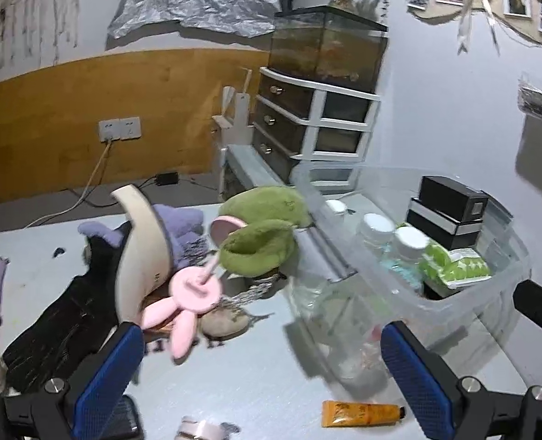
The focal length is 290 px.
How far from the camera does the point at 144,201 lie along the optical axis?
0.351 m

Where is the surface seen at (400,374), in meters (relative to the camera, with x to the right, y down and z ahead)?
(0.047, 0.054, 0.084)

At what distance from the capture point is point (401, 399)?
1.002ft

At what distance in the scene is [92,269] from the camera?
35.5 centimetres

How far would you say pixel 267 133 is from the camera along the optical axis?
792mm

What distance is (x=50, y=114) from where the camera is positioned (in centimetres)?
77.2

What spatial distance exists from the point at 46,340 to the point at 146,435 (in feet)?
0.609

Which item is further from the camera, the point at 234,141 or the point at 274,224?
the point at 234,141

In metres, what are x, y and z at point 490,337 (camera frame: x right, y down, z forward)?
(0.433, 0.216, 0.399)

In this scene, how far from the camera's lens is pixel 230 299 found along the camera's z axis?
0.383m

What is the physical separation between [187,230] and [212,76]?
2.429 ft

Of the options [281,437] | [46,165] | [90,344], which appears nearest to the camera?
[281,437]

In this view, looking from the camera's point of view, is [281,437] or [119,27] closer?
[281,437]

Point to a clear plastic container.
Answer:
(471,296)

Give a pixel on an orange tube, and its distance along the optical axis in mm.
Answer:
(360,414), 276 mm

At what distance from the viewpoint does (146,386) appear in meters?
0.284

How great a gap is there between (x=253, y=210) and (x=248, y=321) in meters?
0.165

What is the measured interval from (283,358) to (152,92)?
0.967 metres

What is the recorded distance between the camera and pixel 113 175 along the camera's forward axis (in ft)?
3.300
